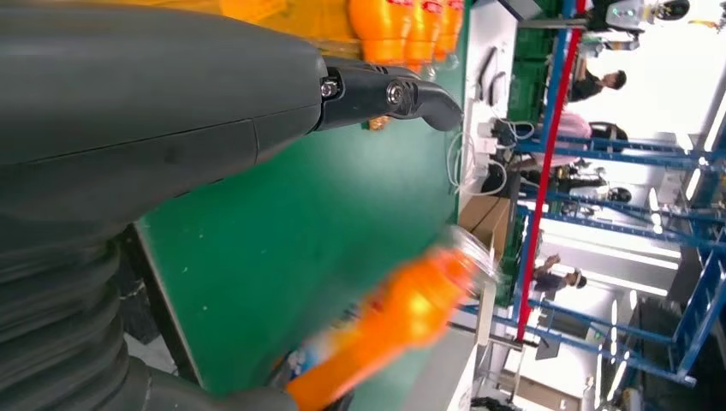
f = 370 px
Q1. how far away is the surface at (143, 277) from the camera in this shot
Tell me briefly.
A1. Its depth is about 30.8 cm.

